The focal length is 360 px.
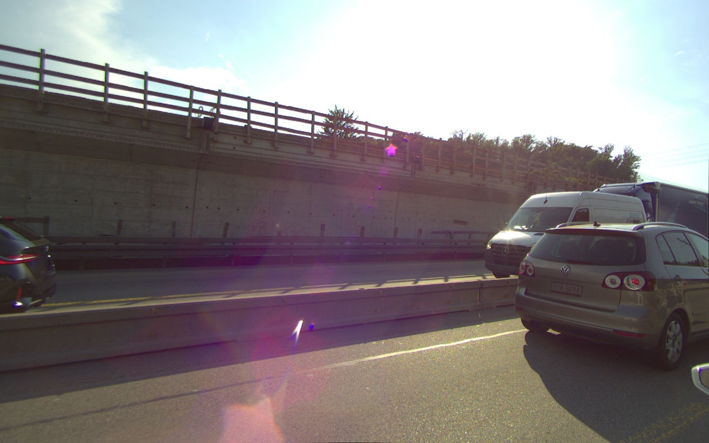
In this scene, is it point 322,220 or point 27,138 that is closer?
point 27,138

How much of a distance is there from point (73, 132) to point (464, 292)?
12.7 meters

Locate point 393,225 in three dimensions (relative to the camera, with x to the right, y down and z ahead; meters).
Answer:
(1.96, 0.08, 19.70)

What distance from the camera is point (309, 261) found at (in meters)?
13.0

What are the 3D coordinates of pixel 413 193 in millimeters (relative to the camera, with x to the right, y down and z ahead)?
(3120, -1653, 20252)

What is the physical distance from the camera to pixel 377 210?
1906 centimetres

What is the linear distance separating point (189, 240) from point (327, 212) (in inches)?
260

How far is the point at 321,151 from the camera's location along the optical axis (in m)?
16.1

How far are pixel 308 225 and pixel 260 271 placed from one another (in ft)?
22.7

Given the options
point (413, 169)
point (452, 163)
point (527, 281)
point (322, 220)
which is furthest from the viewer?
point (452, 163)

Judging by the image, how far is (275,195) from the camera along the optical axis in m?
16.1

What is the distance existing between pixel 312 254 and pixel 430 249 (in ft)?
24.1

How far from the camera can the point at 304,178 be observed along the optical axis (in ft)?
55.1

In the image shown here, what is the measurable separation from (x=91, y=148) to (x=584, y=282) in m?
14.6

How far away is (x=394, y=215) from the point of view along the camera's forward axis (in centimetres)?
1961

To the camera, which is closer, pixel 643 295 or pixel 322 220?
pixel 643 295

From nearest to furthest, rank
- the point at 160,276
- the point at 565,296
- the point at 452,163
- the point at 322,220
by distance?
the point at 565,296 → the point at 160,276 → the point at 322,220 → the point at 452,163

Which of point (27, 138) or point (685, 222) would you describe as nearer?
point (27, 138)

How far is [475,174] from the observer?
69.7 ft

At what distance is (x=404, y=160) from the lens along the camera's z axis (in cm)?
1829

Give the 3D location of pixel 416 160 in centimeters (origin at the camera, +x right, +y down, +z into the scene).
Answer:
(308, -315, 1882)

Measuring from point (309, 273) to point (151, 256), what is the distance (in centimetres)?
531

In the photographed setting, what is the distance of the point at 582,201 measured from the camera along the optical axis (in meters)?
10.0
